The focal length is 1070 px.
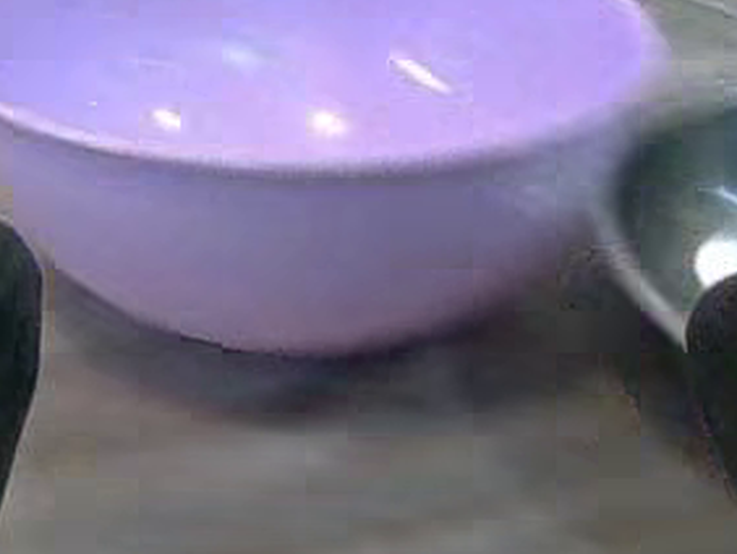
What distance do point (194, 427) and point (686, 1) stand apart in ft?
1.006

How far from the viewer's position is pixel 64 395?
0.666ft

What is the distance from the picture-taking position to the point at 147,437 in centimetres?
19.4

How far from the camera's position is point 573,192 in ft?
0.598

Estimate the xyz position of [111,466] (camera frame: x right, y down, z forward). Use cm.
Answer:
(-4.6, 3.3, 18.8)

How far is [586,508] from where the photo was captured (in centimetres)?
18.5

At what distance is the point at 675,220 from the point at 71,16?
14.1 cm

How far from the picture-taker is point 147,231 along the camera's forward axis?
0.171m

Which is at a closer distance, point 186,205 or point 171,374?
point 186,205

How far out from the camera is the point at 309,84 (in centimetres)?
26.3

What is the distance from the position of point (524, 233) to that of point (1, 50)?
0.116 m

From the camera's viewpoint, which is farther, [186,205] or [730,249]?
[730,249]

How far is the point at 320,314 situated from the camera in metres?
0.181

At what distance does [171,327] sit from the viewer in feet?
0.652

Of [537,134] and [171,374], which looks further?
[171,374]

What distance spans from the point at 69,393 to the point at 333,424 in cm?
5.1

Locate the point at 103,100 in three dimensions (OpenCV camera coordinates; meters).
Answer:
(-0.060, -0.040, 0.235)

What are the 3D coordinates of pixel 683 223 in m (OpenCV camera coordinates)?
(0.068, -0.012, 0.233)

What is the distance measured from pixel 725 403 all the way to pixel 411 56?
0.573 feet

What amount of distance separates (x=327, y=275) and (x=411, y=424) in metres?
0.042

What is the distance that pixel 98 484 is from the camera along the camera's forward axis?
0.603 ft
